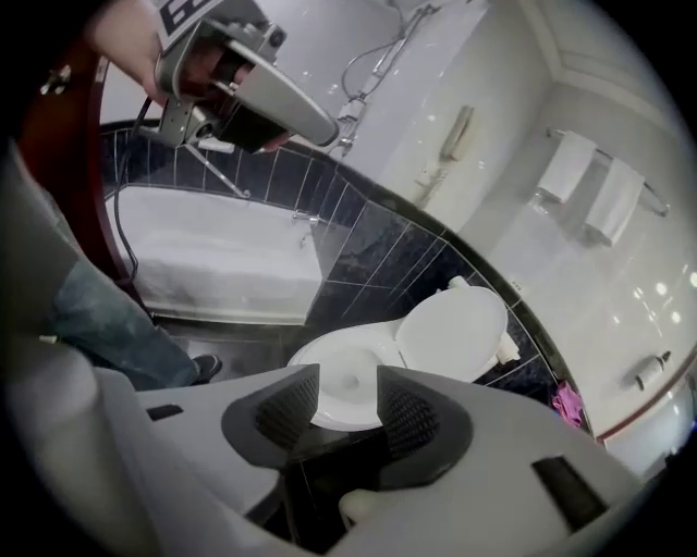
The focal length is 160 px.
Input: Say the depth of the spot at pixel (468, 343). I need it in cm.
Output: The spot at pixel (468, 343) sits about 50.8 cm away.
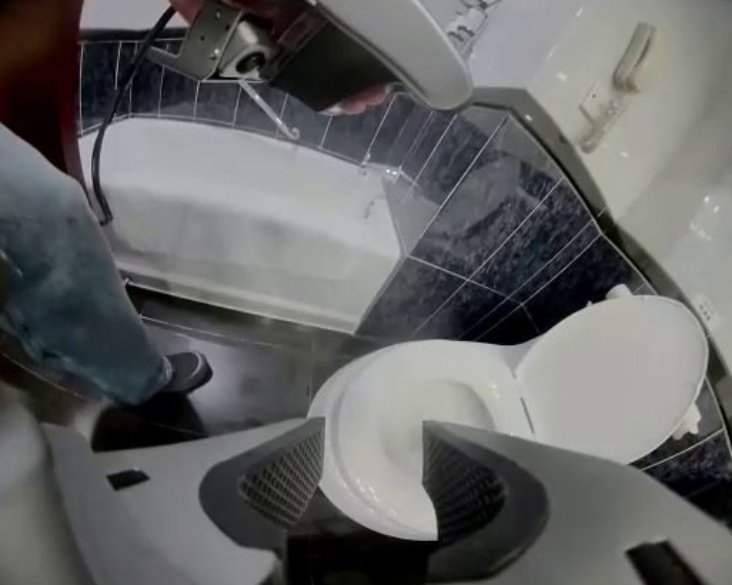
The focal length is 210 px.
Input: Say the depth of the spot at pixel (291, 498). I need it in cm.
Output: The spot at pixel (291, 498) sits about 6.2 cm away.
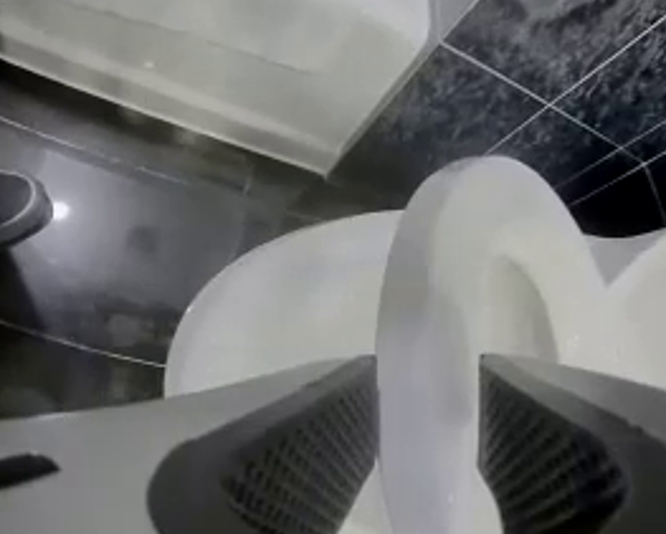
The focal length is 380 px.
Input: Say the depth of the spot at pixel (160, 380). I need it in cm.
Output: The spot at pixel (160, 380) sits about 62.5 cm away.
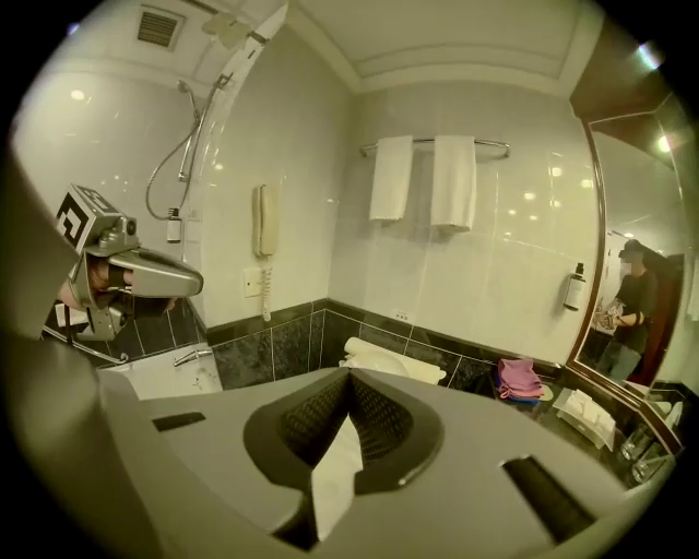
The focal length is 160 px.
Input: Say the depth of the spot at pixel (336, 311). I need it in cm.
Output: The spot at pixel (336, 311) sits about 85.5 cm away.
